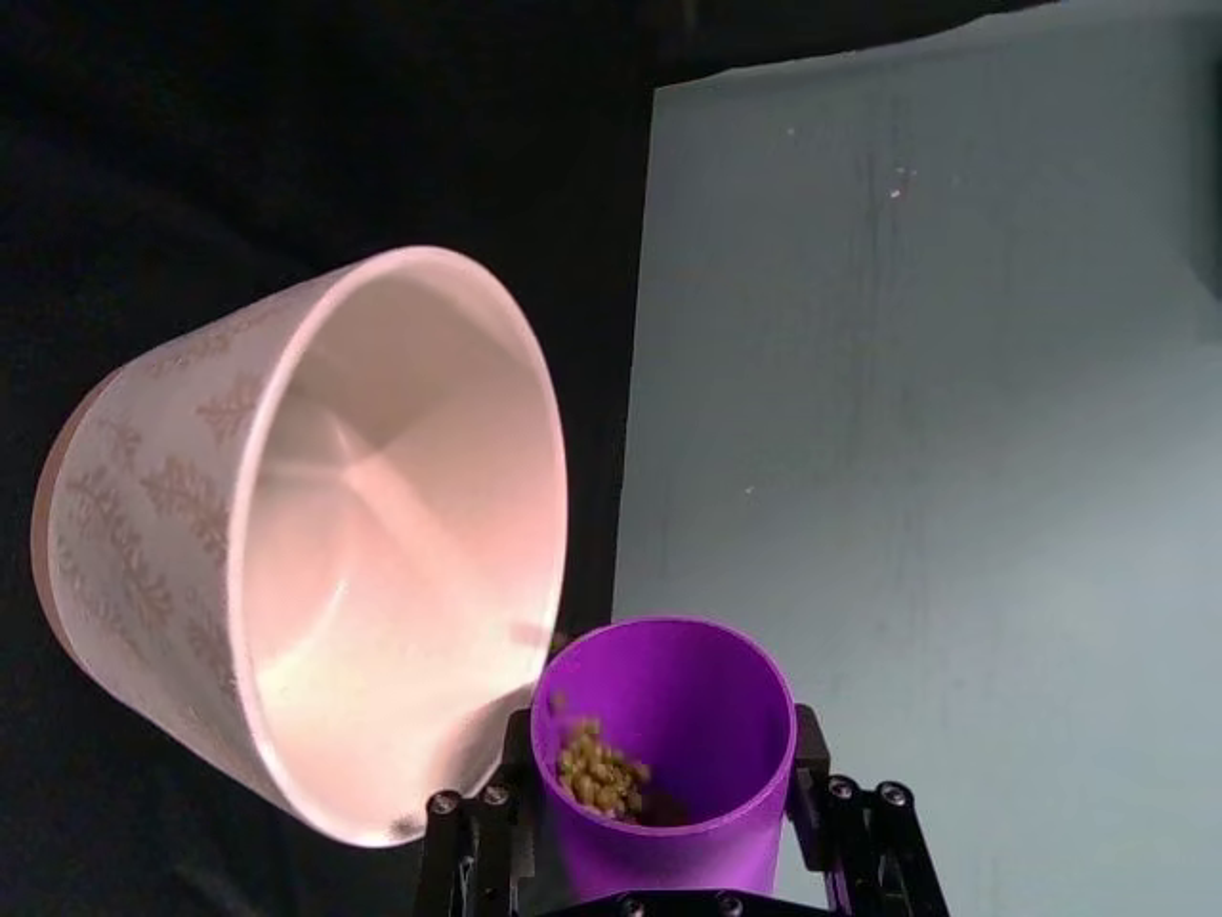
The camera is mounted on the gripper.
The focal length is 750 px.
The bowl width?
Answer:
13.3 cm
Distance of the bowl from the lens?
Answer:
24.1 cm
